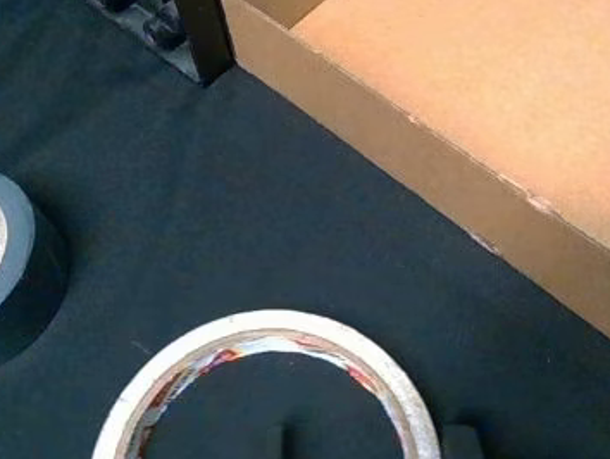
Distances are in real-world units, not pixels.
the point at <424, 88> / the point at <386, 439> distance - 5 inches
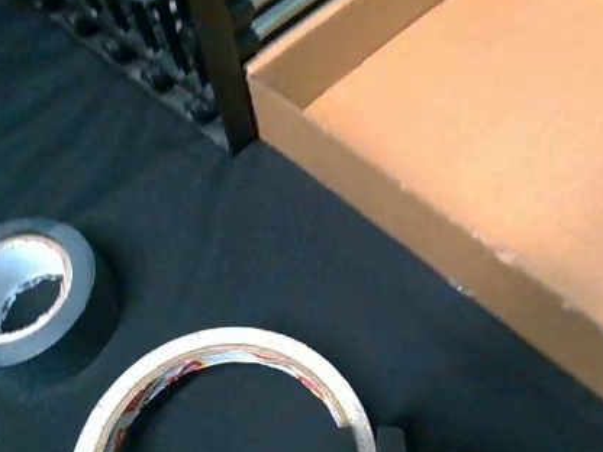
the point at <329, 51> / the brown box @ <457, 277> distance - 5 inches
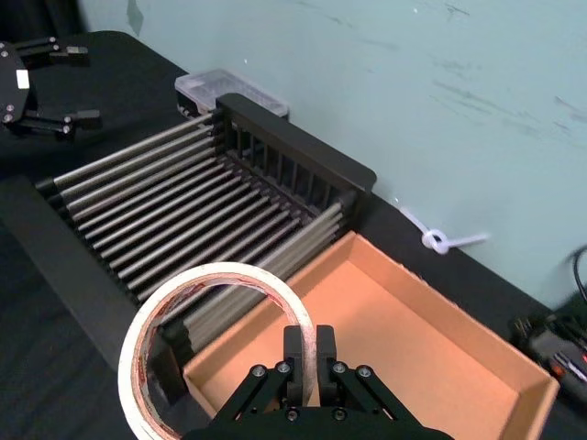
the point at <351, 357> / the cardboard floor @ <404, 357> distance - 2 inches
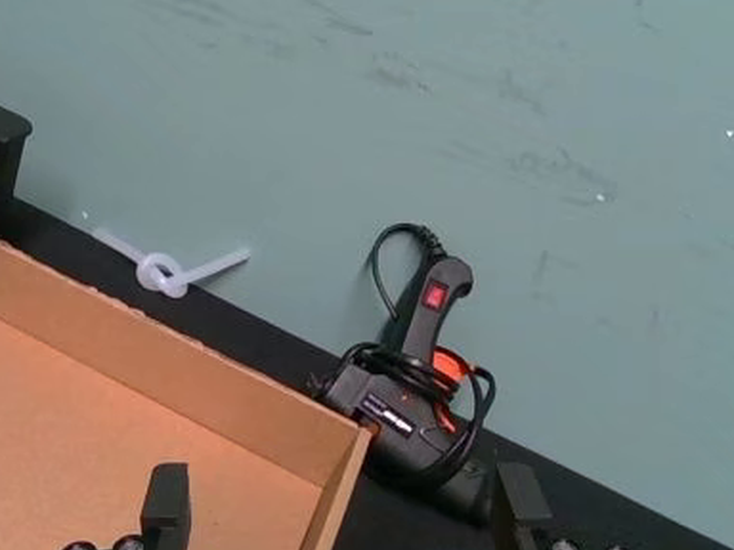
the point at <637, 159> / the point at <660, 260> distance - 2 inches
